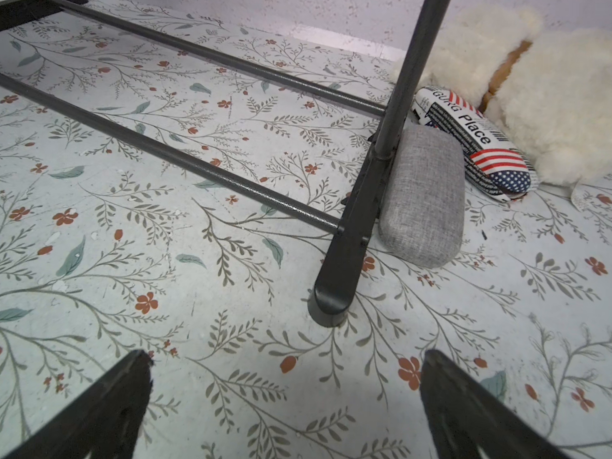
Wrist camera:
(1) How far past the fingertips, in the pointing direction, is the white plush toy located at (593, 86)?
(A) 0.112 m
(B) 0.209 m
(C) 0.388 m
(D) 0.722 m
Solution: B
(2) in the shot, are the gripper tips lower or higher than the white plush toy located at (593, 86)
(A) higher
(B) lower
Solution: B
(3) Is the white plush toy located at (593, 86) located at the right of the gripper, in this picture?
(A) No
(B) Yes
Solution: B
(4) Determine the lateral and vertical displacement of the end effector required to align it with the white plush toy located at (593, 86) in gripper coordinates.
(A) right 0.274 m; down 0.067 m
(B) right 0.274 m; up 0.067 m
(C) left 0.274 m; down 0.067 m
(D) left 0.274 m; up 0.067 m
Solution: B
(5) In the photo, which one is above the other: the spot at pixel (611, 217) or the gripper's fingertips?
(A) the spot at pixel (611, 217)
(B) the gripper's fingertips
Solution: A
